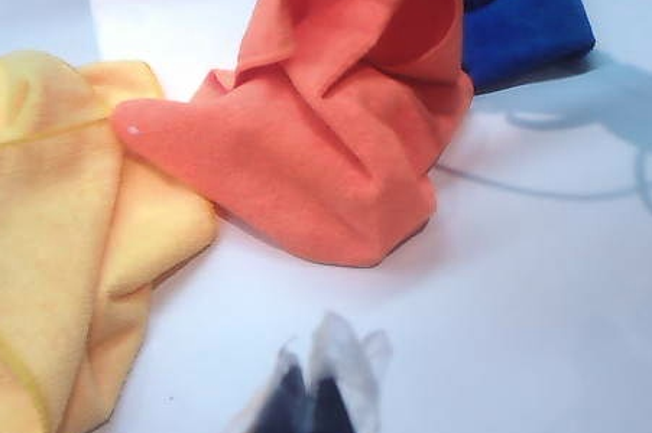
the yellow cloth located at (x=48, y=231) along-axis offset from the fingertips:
170 mm
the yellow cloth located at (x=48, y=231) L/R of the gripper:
Left
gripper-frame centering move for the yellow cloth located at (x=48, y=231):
136 mm left / 102 mm down
